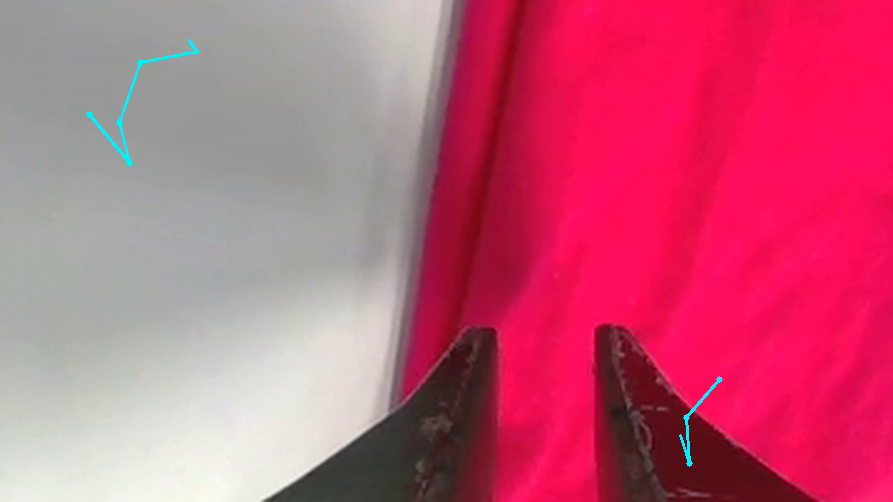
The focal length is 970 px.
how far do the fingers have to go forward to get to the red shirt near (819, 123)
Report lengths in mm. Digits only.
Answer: 56
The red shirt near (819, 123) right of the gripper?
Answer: yes
